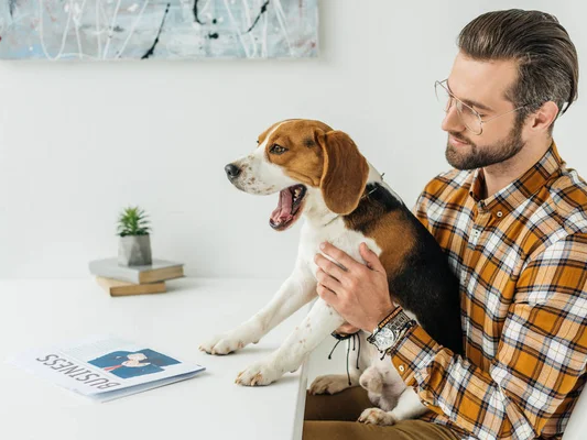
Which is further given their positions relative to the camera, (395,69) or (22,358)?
(395,69)

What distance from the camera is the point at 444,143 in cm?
215

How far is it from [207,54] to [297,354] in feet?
3.42

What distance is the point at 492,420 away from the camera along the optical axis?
125 centimetres

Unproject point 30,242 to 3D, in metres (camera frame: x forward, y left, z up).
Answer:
(2.26, 0.78, -0.07)

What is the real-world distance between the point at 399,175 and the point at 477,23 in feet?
2.66

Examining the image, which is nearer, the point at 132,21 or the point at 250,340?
the point at 250,340

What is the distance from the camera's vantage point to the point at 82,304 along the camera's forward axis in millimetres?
1933

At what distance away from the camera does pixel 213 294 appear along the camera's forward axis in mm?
2036

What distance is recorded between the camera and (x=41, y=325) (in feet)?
5.68

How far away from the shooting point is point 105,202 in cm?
223

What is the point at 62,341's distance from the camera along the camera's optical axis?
5.22 feet

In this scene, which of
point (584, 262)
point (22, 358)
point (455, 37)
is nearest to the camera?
point (584, 262)

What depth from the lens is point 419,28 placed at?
2103 mm

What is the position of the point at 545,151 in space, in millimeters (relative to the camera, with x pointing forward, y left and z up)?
(1408, -469, 128)

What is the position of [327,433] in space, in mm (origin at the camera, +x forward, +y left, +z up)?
(1424, -64, -401)

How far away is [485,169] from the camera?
147cm

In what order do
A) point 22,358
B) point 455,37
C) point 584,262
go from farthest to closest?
point 455,37 → point 22,358 → point 584,262

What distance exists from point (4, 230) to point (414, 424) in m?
1.39

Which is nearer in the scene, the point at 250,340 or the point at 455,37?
the point at 250,340

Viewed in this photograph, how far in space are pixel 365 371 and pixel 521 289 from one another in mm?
437

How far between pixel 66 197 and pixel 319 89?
0.80 metres

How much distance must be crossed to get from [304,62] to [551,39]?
91 cm
